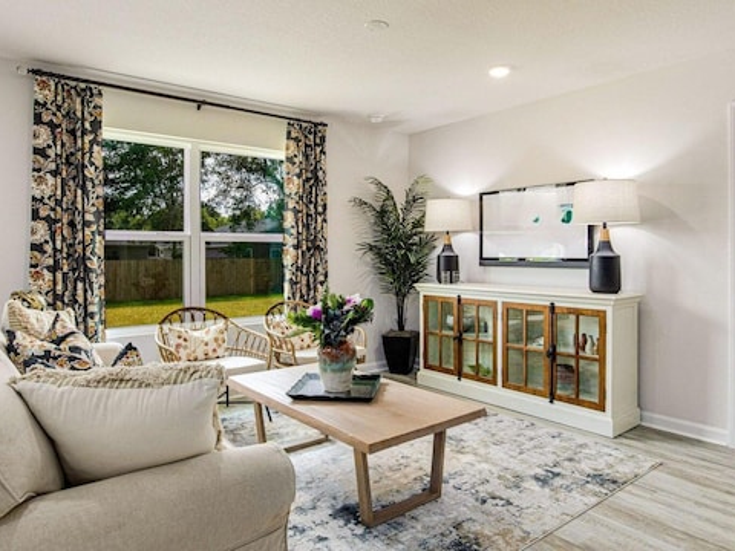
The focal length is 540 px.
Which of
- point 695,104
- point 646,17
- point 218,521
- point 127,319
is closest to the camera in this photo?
point 218,521

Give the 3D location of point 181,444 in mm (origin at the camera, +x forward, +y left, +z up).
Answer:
(1354, 468, -425)

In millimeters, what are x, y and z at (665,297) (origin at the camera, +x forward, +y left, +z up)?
(3762, -2069, -154)

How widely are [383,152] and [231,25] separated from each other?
2.75 metres

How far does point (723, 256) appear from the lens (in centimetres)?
345

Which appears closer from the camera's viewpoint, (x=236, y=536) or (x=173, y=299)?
(x=236, y=536)

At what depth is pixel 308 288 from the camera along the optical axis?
16.2 feet

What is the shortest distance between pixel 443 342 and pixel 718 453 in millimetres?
2181

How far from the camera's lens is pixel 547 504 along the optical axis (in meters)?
2.63

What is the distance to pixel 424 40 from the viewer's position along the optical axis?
324 cm

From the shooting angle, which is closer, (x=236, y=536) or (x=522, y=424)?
(x=236, y=536)

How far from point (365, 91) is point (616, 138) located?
75.9 inches

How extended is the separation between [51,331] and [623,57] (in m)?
3.74

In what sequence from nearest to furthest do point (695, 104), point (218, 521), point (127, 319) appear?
point (218, 521) < point (695, 104) < point (127, 319)

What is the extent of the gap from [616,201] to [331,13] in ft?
7.29

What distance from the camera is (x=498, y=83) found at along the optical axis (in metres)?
4.06

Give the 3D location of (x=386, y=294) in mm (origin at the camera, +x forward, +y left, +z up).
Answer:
(5658, -199, -201)

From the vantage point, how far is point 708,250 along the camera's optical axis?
11.6 feet

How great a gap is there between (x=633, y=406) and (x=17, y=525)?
3776 millimetres

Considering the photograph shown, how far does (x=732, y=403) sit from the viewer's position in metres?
3.40

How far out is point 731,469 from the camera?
306 cm

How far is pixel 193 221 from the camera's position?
4.47m

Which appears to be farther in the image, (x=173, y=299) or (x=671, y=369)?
(x=173, y=299)
